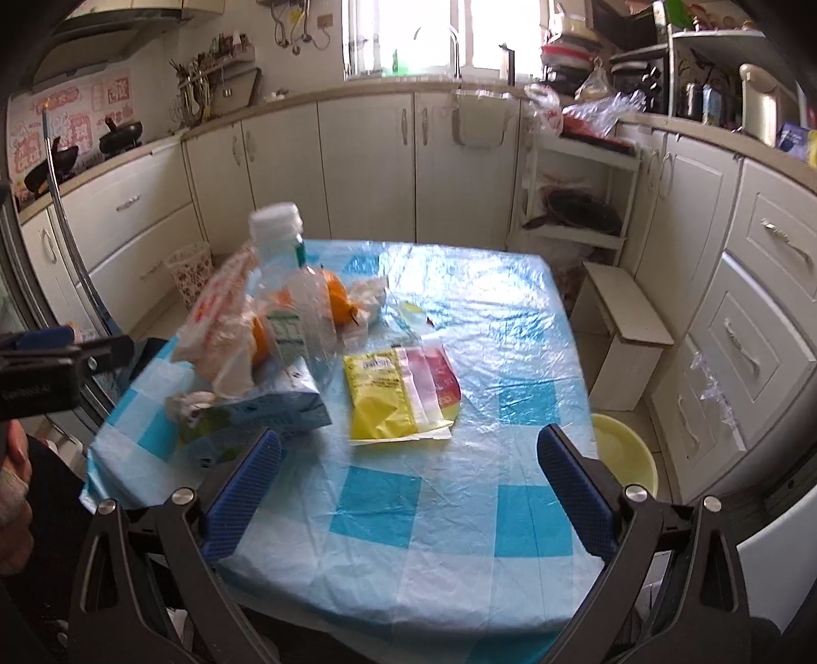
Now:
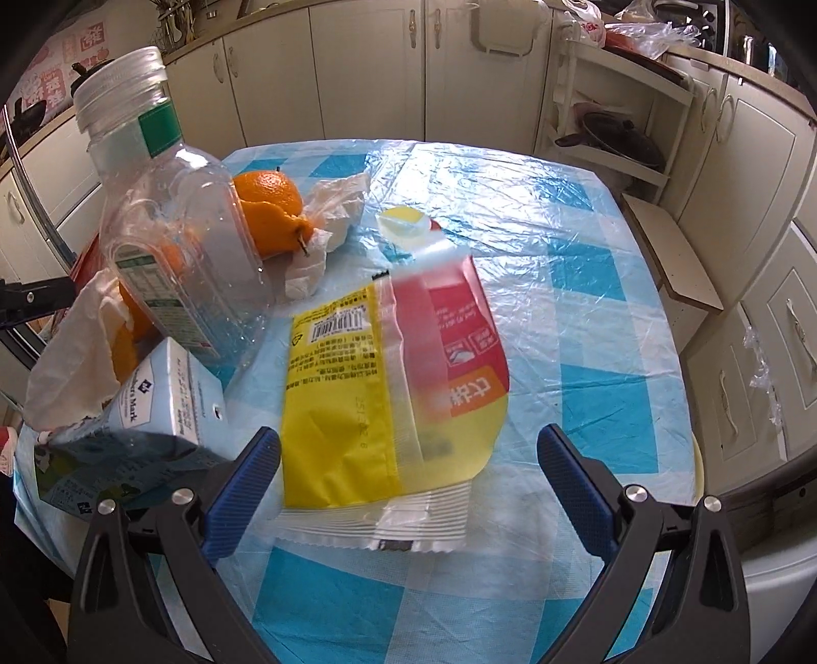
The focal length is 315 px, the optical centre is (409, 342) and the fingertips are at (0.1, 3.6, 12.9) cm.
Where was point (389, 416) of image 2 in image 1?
[408, 404]
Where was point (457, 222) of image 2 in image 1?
[441, 305]
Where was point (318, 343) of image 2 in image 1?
[367, 370]
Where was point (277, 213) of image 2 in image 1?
[341, 300]
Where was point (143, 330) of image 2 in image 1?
[263, 356]
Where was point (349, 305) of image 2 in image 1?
[382, 356]
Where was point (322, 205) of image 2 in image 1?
[360, 295]
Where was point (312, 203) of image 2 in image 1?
[351, 293]
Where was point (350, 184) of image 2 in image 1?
[377, 283]
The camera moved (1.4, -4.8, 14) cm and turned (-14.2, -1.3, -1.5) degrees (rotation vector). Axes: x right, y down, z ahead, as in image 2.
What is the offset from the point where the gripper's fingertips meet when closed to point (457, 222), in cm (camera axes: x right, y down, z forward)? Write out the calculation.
Same point in image 1: (441, 305)
Lens distortion: small
Without the rotation = (441, 305) rotated by (14.2, 1.3, 1.5) degrees = (453, 223)
Disparity in x = 453 - 457 = -4 px, too small to triangulate
Estimated depth ≈ 21.4 cm
Right of the camera ≈ 3.5 cm
Down from the camera ≈ -8.6 cm
From the fingertips = (right, down, depth) - fingertips = (3.5, -8.6, 21.4) - (0.1, 3.6, 12.9) = (3.4, -12.2, 8.5) cm
Would the fingertips close on that exact spot? no
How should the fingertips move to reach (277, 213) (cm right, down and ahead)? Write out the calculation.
Same point in image 1: (341, 300)
Lens distortion: too large to triangulate
Estimated depth ≈ 15.5 cm
Right of the camera ≈ -7.4 cm
Down from the camera ≈ -7.2 cm
From the fingertips = (right, down, depth) - fingertips = (-7.4, -7.2, 15.5) - (0.1, 3.6, 12.9) = (-7.5, -10.8, 2.6) cm
Would the fingertips close on that exact spot? no
